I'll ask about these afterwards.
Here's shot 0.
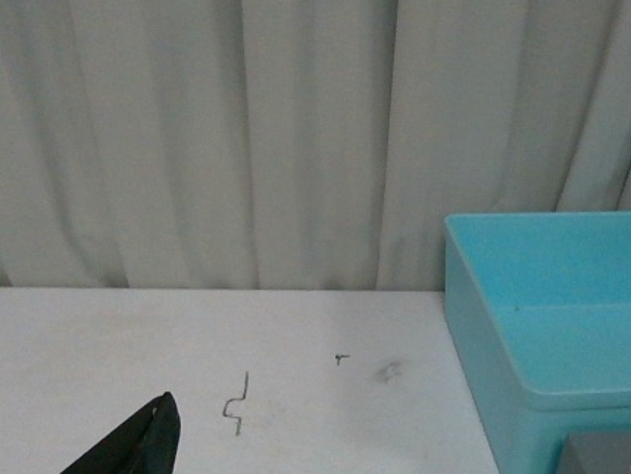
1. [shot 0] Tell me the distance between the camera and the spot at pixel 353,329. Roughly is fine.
Roughly 55 cm.
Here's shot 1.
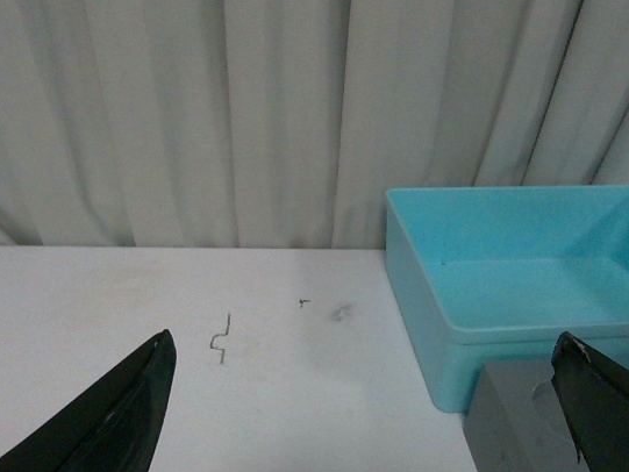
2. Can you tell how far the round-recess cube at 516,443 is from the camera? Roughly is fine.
The round-recess cube at 516,443 sits about 28 cm away.
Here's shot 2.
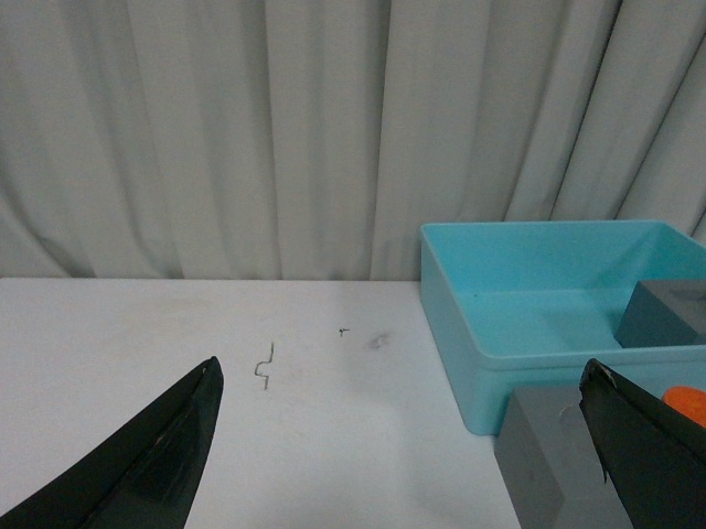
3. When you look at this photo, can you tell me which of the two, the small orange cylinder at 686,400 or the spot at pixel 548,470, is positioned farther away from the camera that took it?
The small orange cylinder at 686,400 is more distant.
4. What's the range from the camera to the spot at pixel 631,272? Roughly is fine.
Looks like 59 cm.
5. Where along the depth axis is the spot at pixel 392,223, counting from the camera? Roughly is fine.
Looks like 55 cm.
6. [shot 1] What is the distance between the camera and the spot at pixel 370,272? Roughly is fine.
About 56 cm from the camera.
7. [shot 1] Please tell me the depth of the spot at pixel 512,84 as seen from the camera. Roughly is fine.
It's about 49 cm away.
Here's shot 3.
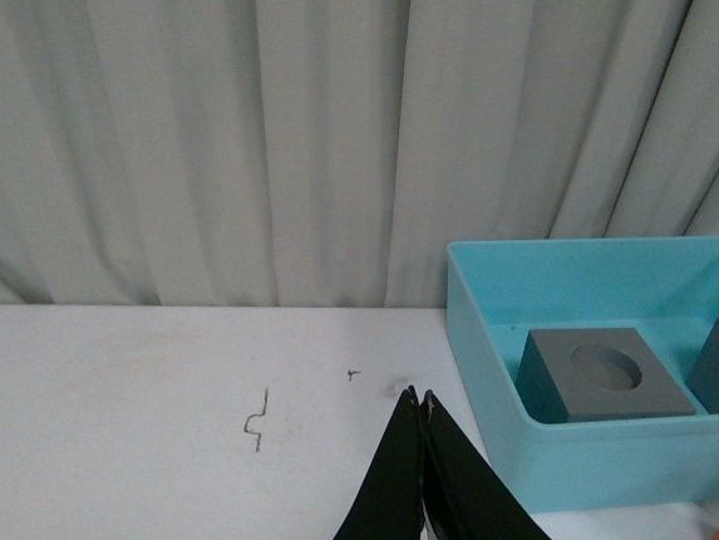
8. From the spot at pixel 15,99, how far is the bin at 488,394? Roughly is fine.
Looks like 46 cm.
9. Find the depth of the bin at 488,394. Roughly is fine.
It's about 38 cm away.
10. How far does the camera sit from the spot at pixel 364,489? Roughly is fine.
7 cm, roughly.
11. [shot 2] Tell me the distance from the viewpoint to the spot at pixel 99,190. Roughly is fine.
Approximately 51 cm.
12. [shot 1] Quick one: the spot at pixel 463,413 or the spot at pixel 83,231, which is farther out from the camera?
The spot at pixel 83,231 is more distant.
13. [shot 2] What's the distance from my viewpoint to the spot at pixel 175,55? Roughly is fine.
Approximately 43 cm.
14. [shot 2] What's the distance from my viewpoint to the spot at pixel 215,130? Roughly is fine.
Roughly 48 cm from the viewpoint.
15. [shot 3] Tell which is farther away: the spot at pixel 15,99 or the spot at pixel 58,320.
The spot at pixel 58,320.
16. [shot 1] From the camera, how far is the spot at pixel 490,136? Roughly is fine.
It's 52 cm away.
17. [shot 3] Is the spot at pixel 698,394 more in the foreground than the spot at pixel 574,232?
yep
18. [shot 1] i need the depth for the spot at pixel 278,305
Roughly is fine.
Estimated at 51 cm.
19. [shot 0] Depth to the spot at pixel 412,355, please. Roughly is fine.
It's 51 cm away.
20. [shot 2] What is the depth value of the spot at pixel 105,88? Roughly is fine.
It's 46 cm away.
